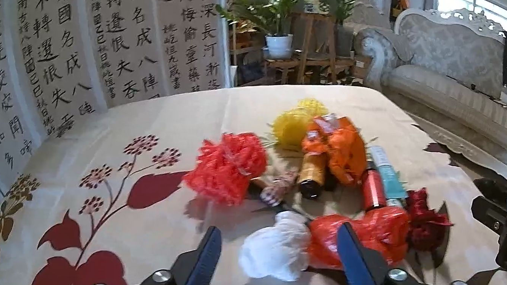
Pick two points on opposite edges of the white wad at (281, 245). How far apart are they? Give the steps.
True size ~ 4.4 cm
Opposite edges: (243, 242), (306, 247)
Size in pixels = sqrt((306 - 243)**2 + (247 - 242)**2) = 63 px
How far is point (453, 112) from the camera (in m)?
1.16
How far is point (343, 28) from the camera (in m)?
1.17
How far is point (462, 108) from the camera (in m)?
1.10
